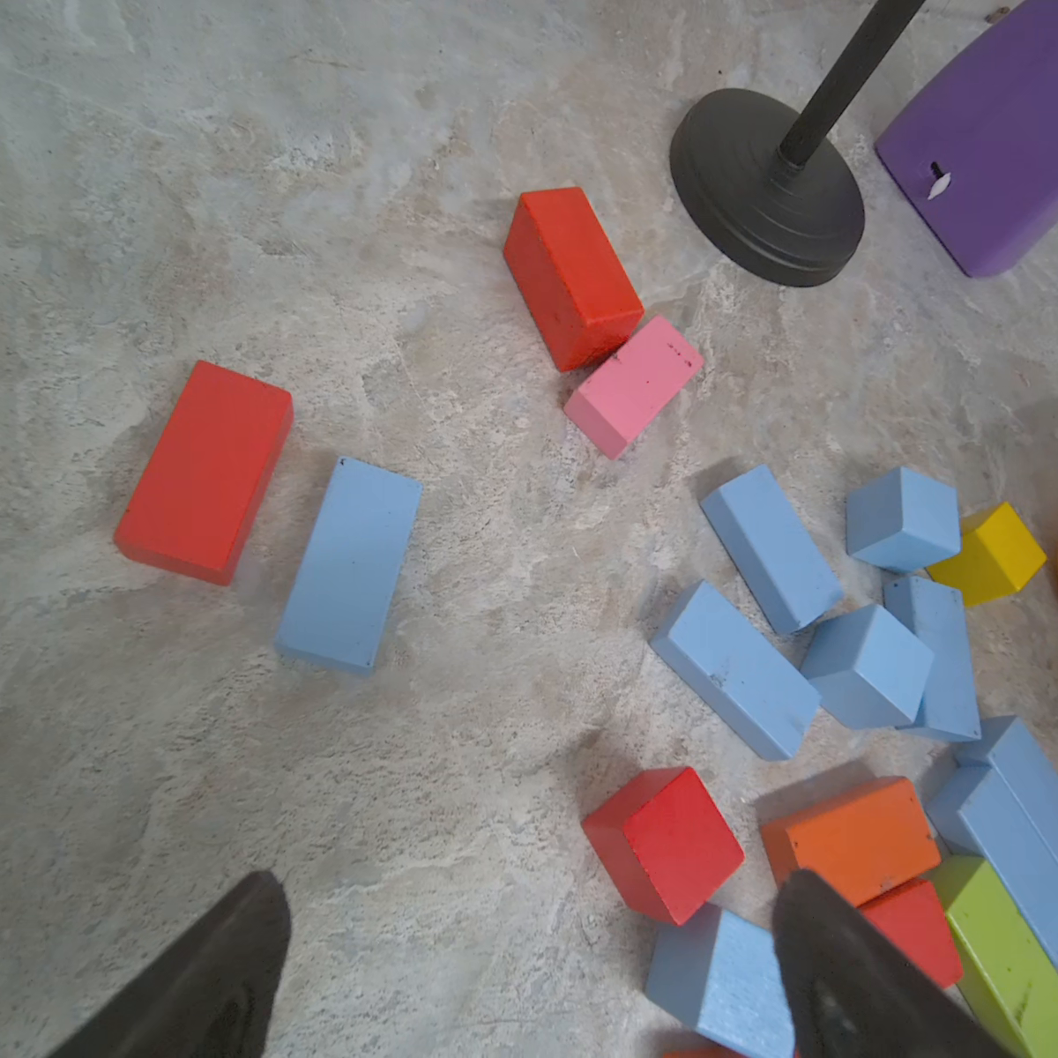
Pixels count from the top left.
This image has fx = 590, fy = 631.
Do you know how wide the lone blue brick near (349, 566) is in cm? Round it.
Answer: 3 centimeters
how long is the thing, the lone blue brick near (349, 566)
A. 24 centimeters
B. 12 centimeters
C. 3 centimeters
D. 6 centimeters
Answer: D
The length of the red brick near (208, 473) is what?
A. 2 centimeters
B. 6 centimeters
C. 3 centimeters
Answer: B
